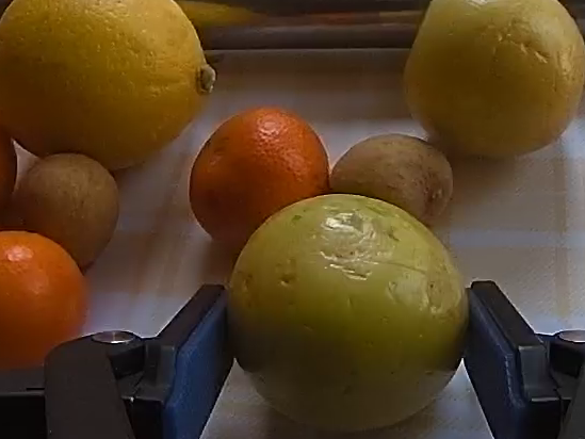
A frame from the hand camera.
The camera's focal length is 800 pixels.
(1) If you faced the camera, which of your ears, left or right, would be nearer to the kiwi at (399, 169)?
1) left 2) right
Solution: 1)
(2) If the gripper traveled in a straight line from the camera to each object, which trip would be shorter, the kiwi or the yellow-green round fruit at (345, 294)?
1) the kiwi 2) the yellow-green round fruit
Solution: 2)
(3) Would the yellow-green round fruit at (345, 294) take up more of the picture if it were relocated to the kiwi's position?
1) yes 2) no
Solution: 2)
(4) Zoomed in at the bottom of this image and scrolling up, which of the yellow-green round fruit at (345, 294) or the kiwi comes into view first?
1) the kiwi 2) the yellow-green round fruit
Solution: 2)
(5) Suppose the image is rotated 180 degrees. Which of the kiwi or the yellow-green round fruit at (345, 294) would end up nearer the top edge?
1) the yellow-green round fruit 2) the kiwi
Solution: 1)
